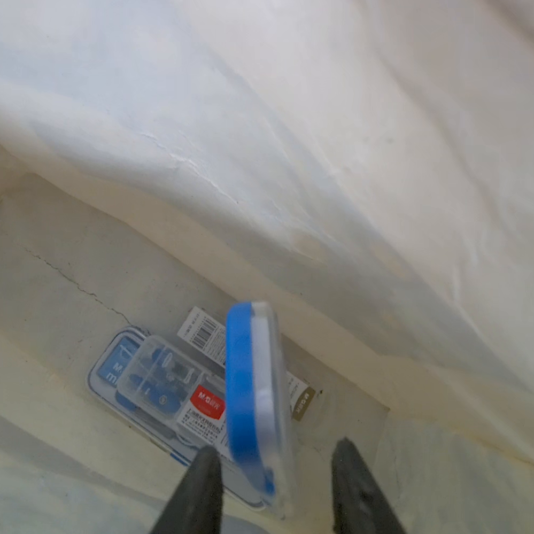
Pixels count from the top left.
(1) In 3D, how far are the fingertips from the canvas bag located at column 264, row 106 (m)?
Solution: 0.095
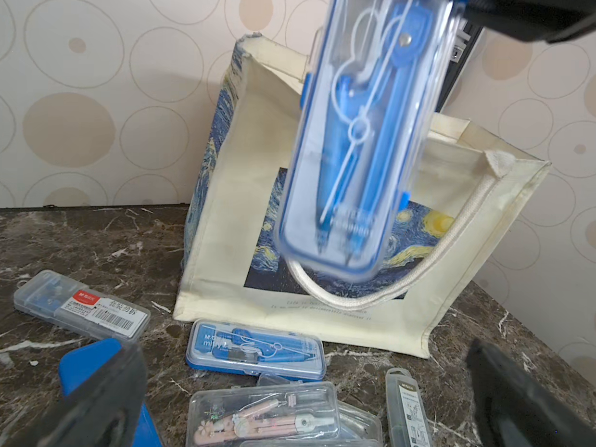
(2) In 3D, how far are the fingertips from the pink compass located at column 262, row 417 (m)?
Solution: 0.253
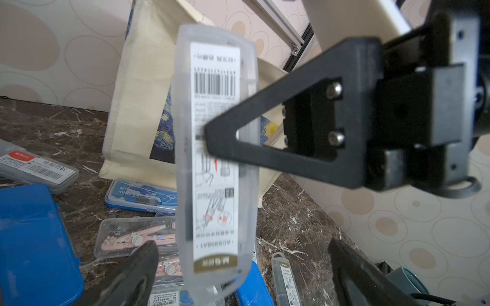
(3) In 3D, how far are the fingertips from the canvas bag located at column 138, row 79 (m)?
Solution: 0.238
